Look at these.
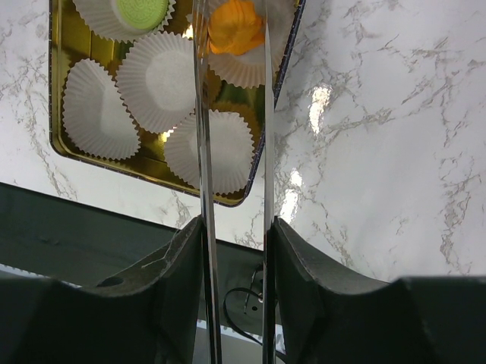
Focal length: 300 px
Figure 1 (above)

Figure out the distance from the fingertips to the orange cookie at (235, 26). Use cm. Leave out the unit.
11.8
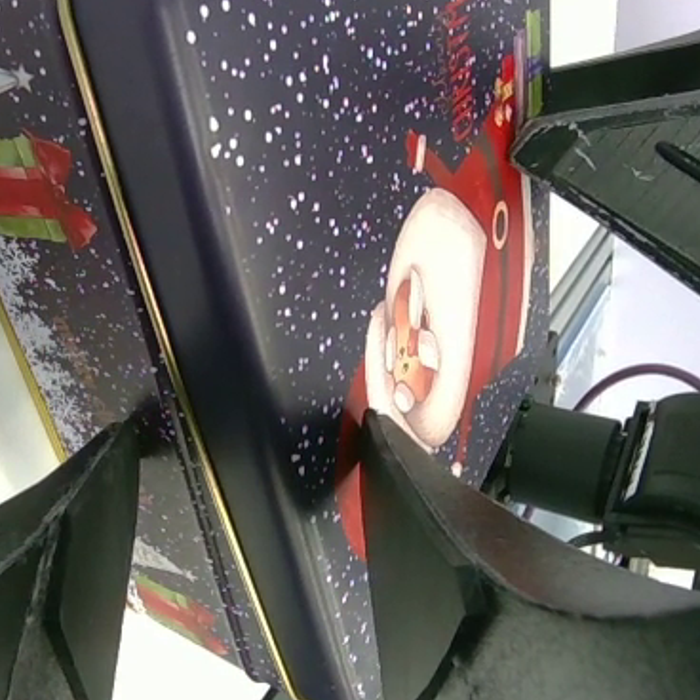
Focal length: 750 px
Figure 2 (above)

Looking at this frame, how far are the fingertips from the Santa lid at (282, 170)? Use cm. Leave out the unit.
5.7
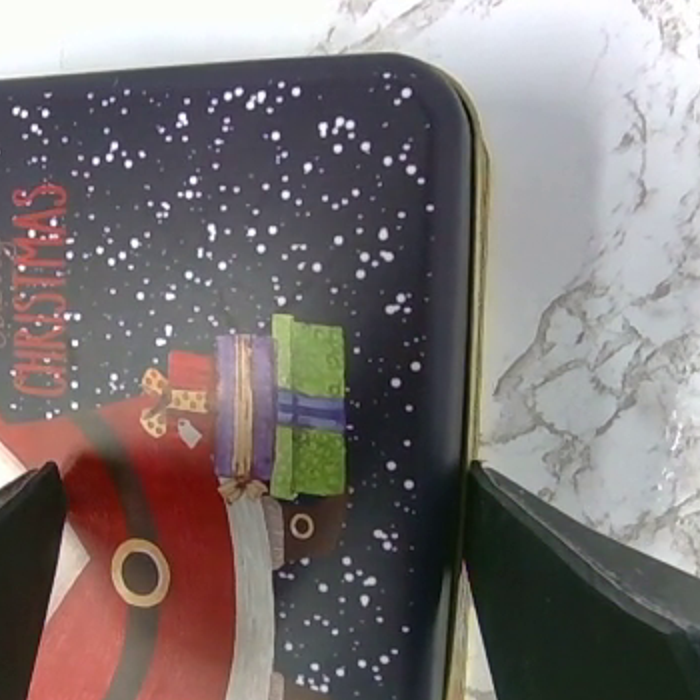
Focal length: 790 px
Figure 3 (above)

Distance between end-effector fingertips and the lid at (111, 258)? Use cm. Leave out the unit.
5.1
